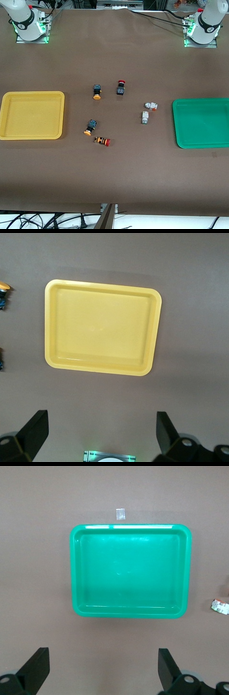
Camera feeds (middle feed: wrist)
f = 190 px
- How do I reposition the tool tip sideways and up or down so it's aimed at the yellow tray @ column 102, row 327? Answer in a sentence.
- The alignment correction needed for the yellow tray @ column 102, row 327 in the end effector's frame is 1.2 inches left and 3.0 inches up.
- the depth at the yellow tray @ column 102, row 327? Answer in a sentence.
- From the lens, the yellow tray @ column 102, row 327 is about 22.5 inches away.
